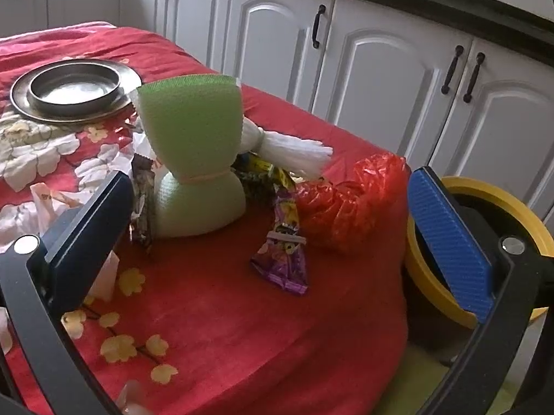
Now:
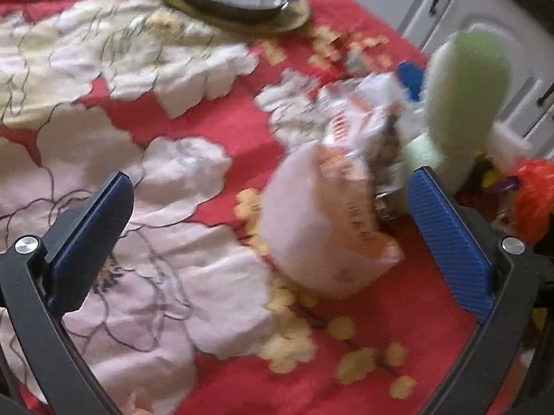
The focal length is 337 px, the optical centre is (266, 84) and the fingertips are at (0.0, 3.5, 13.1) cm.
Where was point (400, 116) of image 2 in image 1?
[154, 161]
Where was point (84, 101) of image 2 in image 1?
out of view
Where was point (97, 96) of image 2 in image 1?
out of view
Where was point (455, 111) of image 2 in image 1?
[165, 148]
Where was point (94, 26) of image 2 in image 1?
out of view
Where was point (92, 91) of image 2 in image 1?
out of view
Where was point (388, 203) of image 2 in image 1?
[137, 227]
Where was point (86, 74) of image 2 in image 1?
out of view
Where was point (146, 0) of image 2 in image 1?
[11, 115]
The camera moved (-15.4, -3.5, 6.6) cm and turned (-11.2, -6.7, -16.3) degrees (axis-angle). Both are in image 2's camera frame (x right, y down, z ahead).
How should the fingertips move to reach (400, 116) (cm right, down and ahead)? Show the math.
Same point in image 1: (154, 161)
Lens distortion: too large to triangulate
Depth by eye ~ 20.1 cm
Right of the camera ~ 8.5 cm
Down from the camera ~ 2.0 cm
From the fingertips = (right, down, depth) - fingertips = (8.5, 2.0, 20.1) - (0.0, 3.5, 13.1) = (8.5, -1.5, 7.0) cm
Would the fingertips close on that exact spot? no
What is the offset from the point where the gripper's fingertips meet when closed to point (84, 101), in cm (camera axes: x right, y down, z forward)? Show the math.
Same point in image 1: out of view, so can't triangulate
Depth by eye ~ 17.2 cm
Right of the camera ~ -10.4 cm
Down from the camera ~ 1.0 cm
From the fingertips = (right, down, depth) - fingertips = (-10.4, 1.0, 17.2) - (0.0, 3.5, 13.1) = (-10.4, -2.5, 4.1) cm
Would the fingertips close on that exact spot? no
